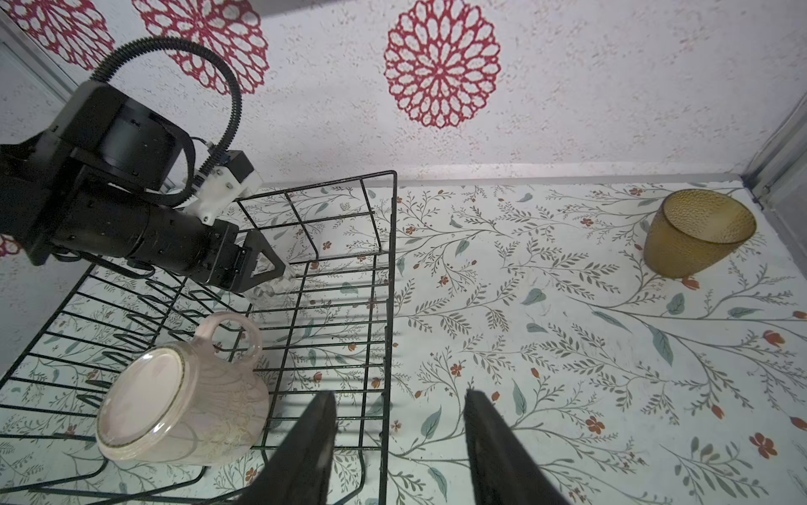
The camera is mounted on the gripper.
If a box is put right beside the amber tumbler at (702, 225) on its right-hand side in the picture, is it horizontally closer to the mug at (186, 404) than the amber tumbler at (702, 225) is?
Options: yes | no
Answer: no
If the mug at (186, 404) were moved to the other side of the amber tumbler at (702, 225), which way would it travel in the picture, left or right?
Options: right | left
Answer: right
